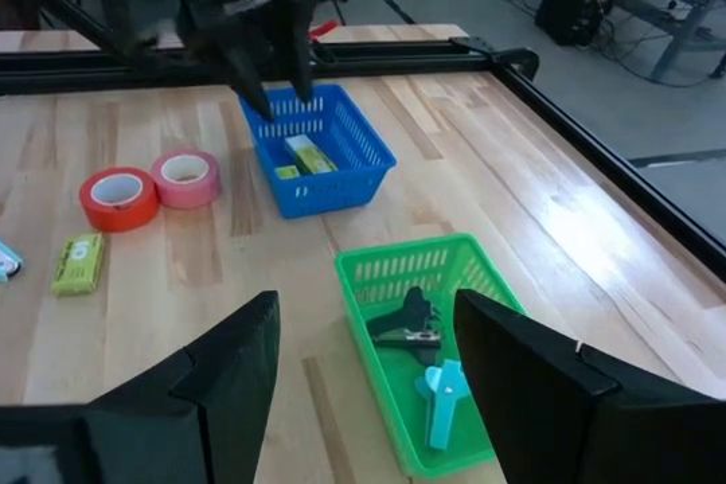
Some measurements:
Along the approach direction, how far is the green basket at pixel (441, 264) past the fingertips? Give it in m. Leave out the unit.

0.222

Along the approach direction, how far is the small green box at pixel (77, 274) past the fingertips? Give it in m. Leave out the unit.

0.201

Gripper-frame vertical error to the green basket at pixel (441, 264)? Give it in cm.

8.4 down

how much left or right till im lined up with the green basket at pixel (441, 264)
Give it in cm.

7.2 right

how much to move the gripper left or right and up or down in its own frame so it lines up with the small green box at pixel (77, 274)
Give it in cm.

20.6 left and 8.4 down

